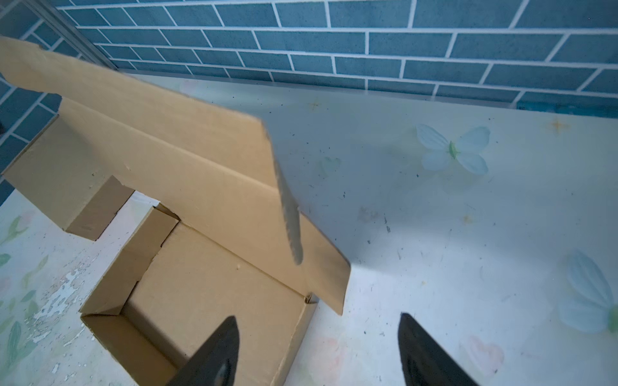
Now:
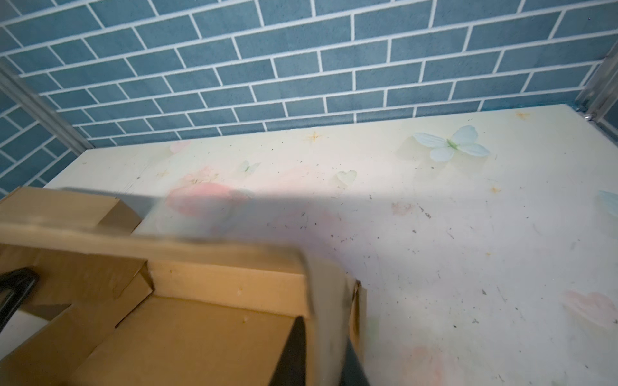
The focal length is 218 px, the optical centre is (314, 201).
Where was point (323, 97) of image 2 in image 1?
[332, 57]
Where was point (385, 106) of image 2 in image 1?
[402, 78]
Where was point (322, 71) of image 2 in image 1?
[330, 27]
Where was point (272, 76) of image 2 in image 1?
[275, 24]
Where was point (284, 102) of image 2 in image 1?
[289, 55]
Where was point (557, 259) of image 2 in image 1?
[482, 305]
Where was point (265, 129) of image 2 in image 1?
[271, 79]
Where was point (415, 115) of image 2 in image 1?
[436, 93]
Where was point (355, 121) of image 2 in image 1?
[366, 87]
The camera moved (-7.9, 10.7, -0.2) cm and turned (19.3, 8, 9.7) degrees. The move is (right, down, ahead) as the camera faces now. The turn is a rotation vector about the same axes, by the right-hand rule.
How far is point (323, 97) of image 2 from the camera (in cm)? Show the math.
Match in image 1: (332, 57)
Lens distortion: small, but non-square pixels can throw off triangulation
Estimated depth ≈ 46.8 cm
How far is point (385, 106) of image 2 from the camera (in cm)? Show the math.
Match in image 1: (402, 78)
Lens distortion: small, but non-square pixels can throw off triangulation
Estimated depth ≈ 46.6 cm
